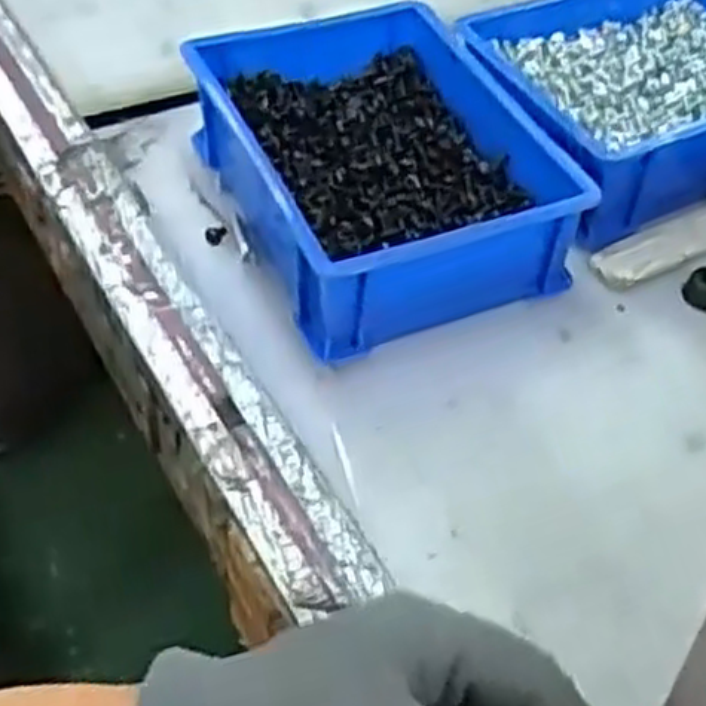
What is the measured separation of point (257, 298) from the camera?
1.729 feet

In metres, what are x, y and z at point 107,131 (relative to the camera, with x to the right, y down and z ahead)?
(-0.140, -0.127, 0.615)

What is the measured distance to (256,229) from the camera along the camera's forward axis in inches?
22.14

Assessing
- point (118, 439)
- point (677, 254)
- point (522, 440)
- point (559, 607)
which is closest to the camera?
point (559, 607)

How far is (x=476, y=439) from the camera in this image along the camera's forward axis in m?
0.474

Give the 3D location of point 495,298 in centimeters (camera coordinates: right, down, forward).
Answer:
(7.0, -2.7, 52.2)

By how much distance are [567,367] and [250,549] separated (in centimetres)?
17.4

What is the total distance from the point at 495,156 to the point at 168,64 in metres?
0.220

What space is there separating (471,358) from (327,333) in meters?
0.070

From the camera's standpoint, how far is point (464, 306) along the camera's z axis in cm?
51.9

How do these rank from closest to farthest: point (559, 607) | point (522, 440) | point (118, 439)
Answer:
point (559, 607) < point (522, 440) < point (118, 439)

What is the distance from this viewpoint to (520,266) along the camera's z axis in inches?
19.95

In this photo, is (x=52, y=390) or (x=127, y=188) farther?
(x=52, y=390)

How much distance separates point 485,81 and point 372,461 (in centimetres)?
22.8

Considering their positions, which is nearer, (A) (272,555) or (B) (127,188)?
(A) (272,555)

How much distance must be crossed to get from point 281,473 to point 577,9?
358 millimetres

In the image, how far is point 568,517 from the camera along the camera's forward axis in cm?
44.6

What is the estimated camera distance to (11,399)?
1.445 meters

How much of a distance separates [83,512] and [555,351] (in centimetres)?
97.8

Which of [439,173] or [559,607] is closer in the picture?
[559,607]

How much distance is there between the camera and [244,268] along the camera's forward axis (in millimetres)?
539

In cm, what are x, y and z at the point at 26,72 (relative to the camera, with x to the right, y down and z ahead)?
(-19.6, -16.9, 64.7)

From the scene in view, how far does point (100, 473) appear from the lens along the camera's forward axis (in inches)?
54.05
